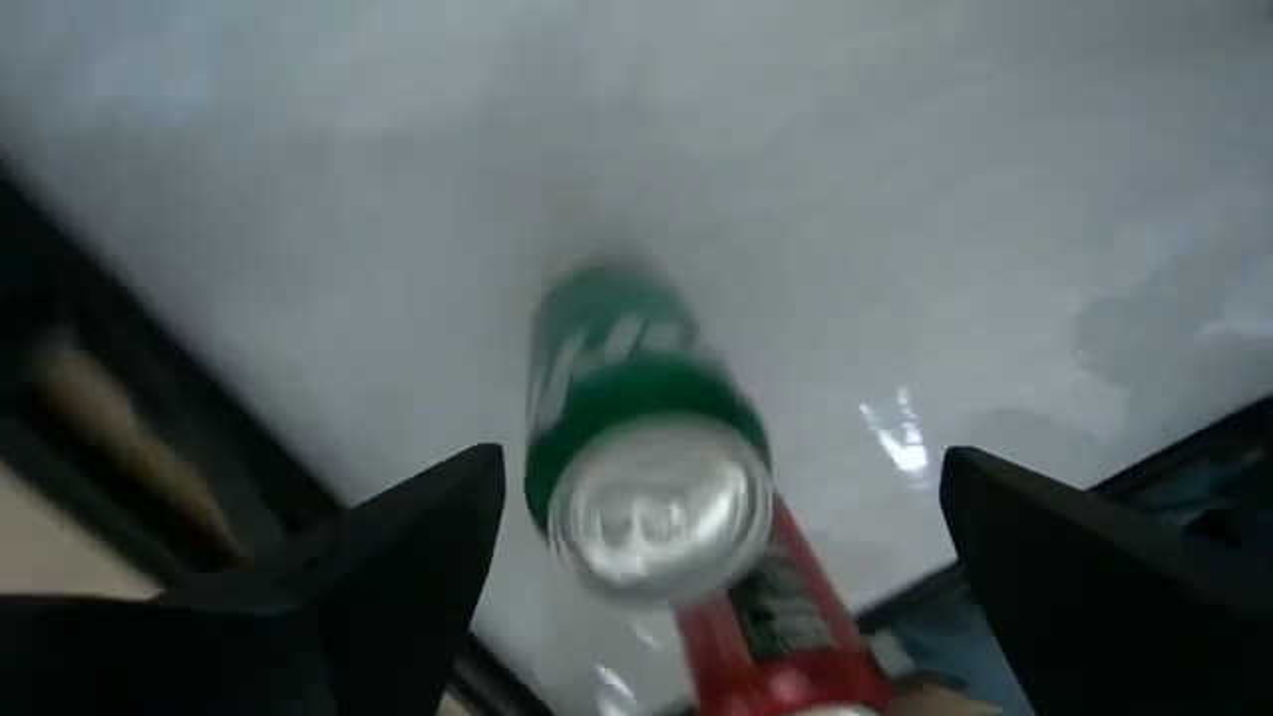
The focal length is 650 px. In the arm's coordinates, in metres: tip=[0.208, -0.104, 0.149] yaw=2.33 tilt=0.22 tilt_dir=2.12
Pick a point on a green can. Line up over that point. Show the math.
Green can: at (641, 468)
Spot straight below the gripper: (583, 263)
Error right in the picture ≈ -0.002 m
Error up in the picture ≈ -0.021 m
Picture right, in the arm's axes = (cos(yaw), sin(yaw)) = (cos(2.33), sin(2.33)) = (-0.688, 0.725)
Picture up, in the arm's axes = (-sin(yaw), cos(yaw)) = (-0.725, -0.688)
Move = error right * picture right + error up * picture up = -0.002 * (-0.688, 0.725) + (-0.021) * (-0.725, -0.688) = (0.017, 0.013) m
Goal = tip + move = (0.208, -0.104) + (0.017, 0.013) = (0.225, -0.091) m
Distance to move = sqrt(0.017^2 + 0.013^2) = 0.021 m
Lined up already (within 0.02 m)? 0.021 >= 0.02, so no
